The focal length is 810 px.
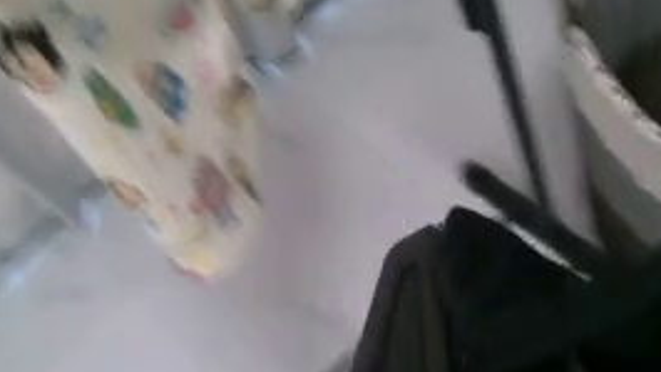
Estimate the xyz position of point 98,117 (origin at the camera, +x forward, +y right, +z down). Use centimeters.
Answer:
(57.3, -15.9, -4.5)

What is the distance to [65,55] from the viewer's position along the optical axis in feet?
1.789

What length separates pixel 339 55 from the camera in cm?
159.4

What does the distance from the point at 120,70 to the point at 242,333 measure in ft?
2.535

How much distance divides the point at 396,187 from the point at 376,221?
2.86 inches

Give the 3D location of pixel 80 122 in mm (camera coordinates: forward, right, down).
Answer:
(564, -168, -41)

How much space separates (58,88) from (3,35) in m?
0.048

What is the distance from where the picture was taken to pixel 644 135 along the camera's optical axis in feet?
2.461

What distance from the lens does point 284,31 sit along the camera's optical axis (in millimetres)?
1587

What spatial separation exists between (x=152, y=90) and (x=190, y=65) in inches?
2.03

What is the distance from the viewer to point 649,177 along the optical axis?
2.644 feet

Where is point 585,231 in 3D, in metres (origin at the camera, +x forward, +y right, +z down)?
(1.176, 0.378, 0.070)

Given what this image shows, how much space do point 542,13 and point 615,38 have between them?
0.380 meters

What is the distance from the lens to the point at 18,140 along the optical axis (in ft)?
4.542

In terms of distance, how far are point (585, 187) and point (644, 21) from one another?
0.254m

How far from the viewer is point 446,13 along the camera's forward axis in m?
1.567

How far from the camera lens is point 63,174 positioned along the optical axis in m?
1.474

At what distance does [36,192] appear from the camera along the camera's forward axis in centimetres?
145.0
